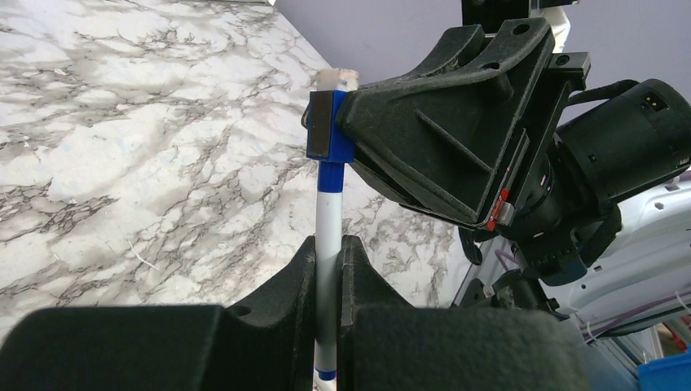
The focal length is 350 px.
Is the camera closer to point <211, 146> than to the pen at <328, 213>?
No.

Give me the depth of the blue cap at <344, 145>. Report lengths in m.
0.11 m.

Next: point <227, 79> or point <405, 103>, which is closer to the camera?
Point <405, 103>.

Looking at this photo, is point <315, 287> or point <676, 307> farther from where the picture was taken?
Point <676, 307>.

